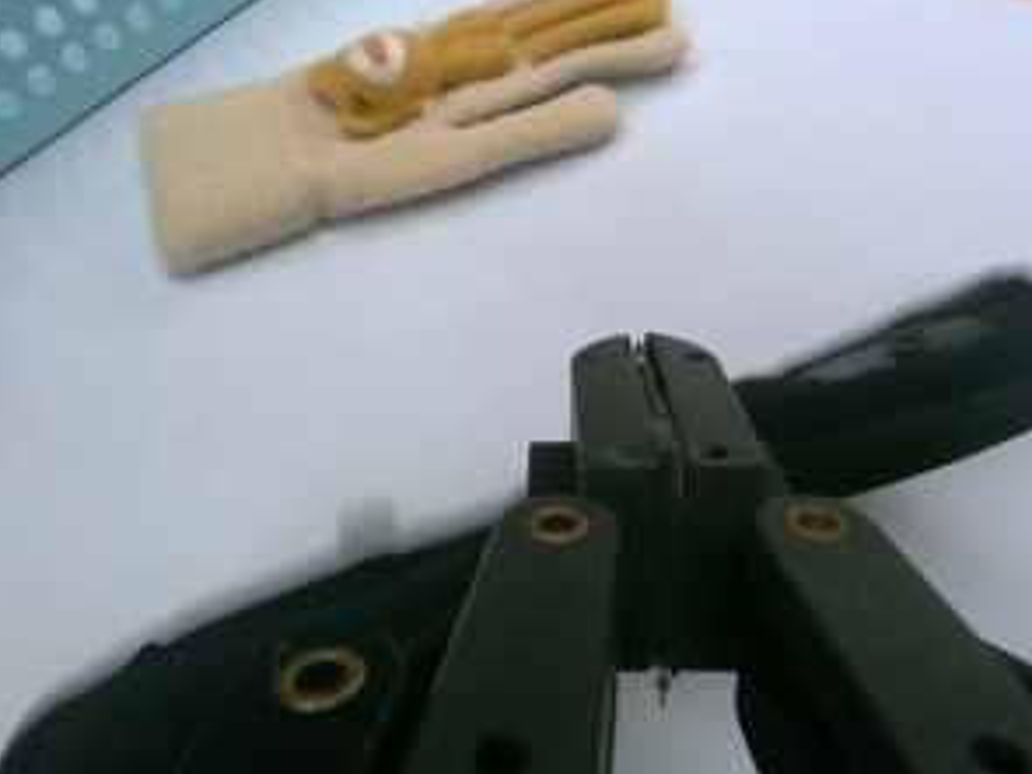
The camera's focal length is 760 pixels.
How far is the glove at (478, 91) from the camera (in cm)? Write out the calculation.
Real size ≈ 19.7 cm
Endpoints: (150, 197), (676, 28)
Apparent size = sqrt((676 - 150)^2 + (197 - 28)^2) = 552 px
Distance = focal length * real size / apparent size = 760 * 19.7 / 552 = 27.1 cm
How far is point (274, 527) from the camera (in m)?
0.206
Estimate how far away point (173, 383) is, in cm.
23.3
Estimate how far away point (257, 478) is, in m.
0.214
